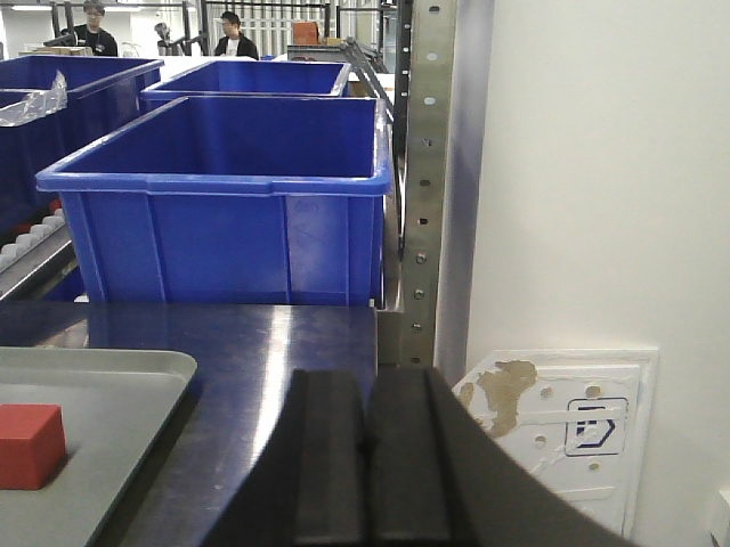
Q1. Would the stained white panel at (559,433) be more than 200 centimeters from the camera in this shot?
A1. No

Q2. From where this photo was taken, how far away is the spot at pixel (61,78)? I need it in centimetres.
A2. 90.2 centimeters

Q3. i need the depth for the spot at pixel (431,124)
I need it in centimetres.
A3. 65.9 centimeters

Q4. Compute the depth of the spot at pixel (680,173) in camera coordinates. I need it in centimetres.
A4. 74.9 centimeters

Q5. Measure how far the stained white panel at (559,433) and the spot at pixel (680,173) are from each other. I need it in centimetres.
A5. 40.0 centimeters

Q6. Check if the spot at pixel (700,287) is closer to camera than the spot at pixel (288,220).
A6. No

